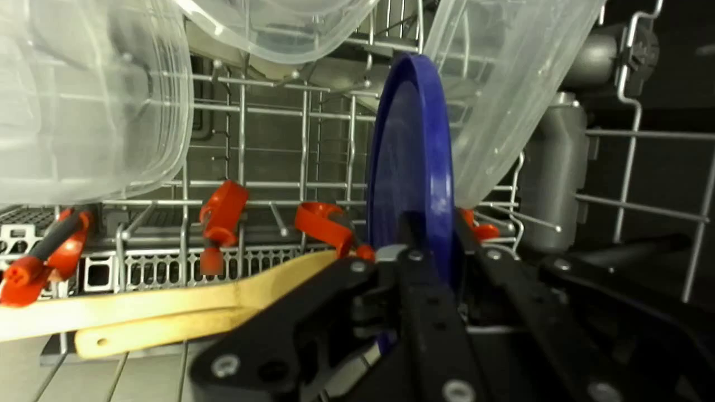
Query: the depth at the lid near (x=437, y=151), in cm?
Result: 16.4
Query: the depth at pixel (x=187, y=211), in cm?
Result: 31.0
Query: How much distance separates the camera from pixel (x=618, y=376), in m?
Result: 0.072
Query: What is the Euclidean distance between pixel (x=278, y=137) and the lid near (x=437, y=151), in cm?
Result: 21.9
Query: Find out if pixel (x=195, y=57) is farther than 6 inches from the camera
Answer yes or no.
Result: yes
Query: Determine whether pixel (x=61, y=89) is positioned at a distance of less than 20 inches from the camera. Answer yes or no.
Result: yes
